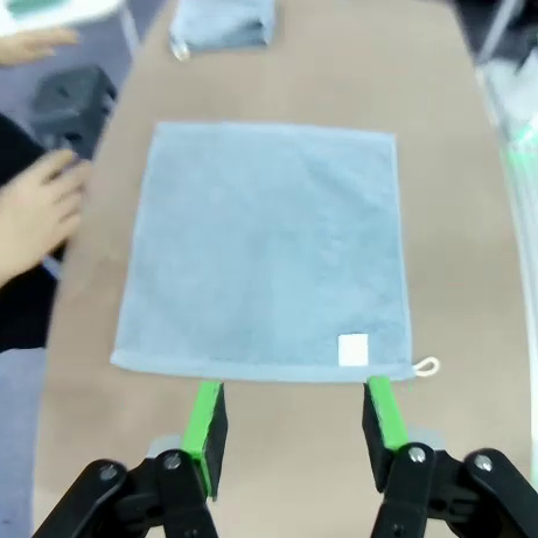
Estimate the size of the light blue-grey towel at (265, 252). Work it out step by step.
Real size ≈ 33.3 cm
Endpoints: (133, 248), (401, 257)
Size in the image = sqrt((401 - 133)^2 + (257 - 248)^2) = 268 px
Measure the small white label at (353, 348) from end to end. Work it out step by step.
Real size ≈ 3.5 cm
Endpoints: (353, 334), (353, 365)
Size in the image = 365 - 334 = 31 px
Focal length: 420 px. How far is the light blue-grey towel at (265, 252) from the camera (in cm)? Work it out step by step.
Distance = focal length * real size / size in the image = 420 * 33.3 / 268 = 52.2 cm
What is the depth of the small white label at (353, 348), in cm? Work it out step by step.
Distance = focal length * real size / size in the image = 420 * 3.5 / 31 = 47.4 cm
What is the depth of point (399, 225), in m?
0.52
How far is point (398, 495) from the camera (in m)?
0.09
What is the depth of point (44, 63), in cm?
186.0
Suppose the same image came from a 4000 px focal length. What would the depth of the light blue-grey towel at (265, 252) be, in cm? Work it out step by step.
Distance = focal length * real size / size in the image = 4000 * 33.3 / 268 = 497.0 cm
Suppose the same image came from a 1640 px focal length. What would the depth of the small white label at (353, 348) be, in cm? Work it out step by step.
Distance = focal length * real size / size in the image = 1640 * 3.5 / 31 = 185.2 cm
